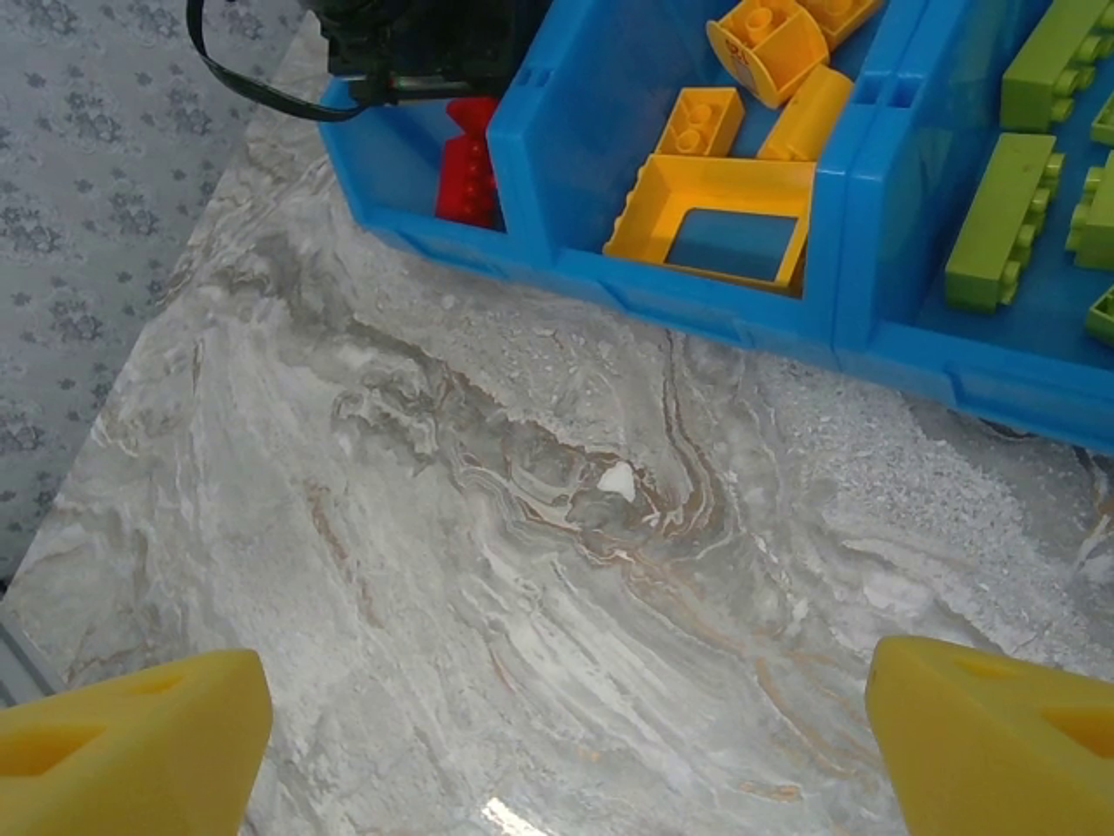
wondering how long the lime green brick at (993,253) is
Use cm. about 7 centimeters
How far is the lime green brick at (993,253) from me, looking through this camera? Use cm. about 26 centimeters
